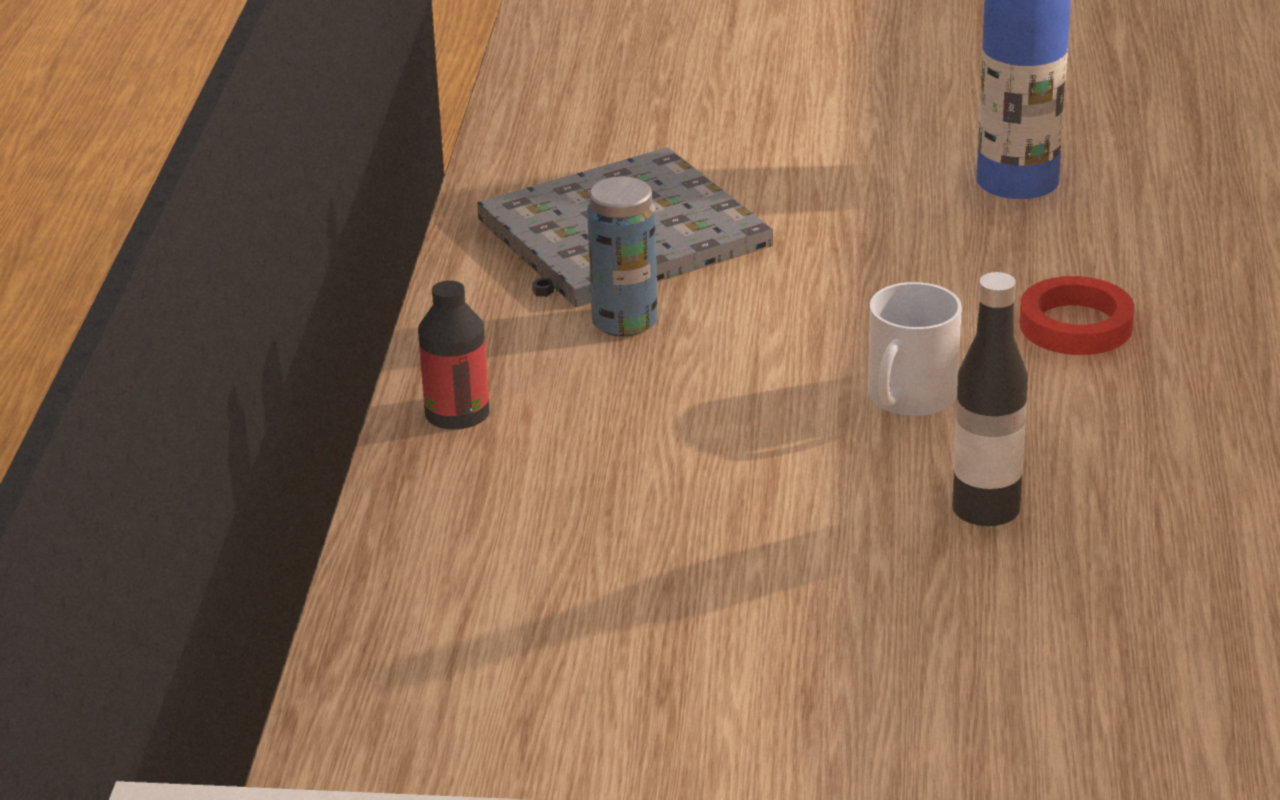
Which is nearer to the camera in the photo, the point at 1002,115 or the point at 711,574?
the point at 711,574

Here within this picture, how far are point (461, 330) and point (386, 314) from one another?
0.763 m

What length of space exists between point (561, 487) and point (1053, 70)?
2.428ft

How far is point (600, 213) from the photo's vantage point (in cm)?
263.7

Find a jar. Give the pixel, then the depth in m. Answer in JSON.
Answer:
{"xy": [622, 256], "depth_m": 2.652}

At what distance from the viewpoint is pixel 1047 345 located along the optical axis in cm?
266.5

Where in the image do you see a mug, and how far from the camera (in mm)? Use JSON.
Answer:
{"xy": [914, 348], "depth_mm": 2536}

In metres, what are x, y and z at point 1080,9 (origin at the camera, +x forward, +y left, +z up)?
(3.311, -0.527, 0.467)

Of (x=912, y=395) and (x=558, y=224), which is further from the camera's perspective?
(x=558, y=224)

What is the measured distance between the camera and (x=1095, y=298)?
272.2 centimetres

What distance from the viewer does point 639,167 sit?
2.956 metres

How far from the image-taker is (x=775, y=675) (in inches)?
88.84

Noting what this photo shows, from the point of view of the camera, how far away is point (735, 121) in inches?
121.58

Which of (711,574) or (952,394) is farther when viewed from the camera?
(952,394)

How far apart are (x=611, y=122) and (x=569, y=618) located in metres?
0.912

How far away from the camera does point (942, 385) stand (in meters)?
2.567

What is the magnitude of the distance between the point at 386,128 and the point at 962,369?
1085mm

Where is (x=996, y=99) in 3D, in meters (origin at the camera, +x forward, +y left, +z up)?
(2.871, -0.370, 0.312)

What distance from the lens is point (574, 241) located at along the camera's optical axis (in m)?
2.825
